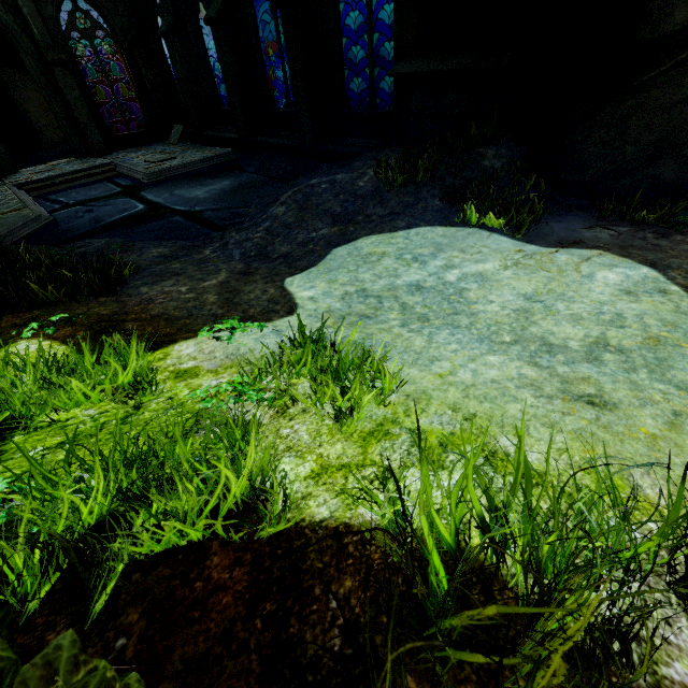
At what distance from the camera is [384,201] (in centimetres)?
597

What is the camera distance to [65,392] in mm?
2029

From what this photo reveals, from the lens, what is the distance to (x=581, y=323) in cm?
302

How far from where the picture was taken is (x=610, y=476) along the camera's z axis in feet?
3.85

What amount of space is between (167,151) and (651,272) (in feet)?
49.3

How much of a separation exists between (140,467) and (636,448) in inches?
96.2

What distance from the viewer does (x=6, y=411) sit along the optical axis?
1.96 metres

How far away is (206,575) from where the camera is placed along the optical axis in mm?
1170

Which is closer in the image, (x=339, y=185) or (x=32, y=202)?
(x=339, y=185)

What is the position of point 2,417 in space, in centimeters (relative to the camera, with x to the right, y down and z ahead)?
(-194, 42, 196)

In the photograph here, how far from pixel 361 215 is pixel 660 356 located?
457cm

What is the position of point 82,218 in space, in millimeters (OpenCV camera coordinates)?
(-6474, -3097, 8508)

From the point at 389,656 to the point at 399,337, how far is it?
107 inches

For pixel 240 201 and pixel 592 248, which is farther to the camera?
pixel 240 201

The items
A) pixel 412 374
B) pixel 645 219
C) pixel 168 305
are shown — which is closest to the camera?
pixel 412 374

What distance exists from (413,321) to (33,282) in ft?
16.2

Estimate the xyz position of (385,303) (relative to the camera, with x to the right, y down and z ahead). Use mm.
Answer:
(471, -459, 3918)

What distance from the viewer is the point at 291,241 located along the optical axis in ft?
18.8

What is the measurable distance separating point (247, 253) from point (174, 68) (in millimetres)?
10842

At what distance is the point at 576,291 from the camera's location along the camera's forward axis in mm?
3570

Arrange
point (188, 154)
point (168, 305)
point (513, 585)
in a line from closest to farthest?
point (513, 585) < point (168, 305) < point (188, 154)

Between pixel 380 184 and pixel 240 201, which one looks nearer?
pixel 380 184

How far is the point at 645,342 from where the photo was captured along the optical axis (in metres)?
2.63
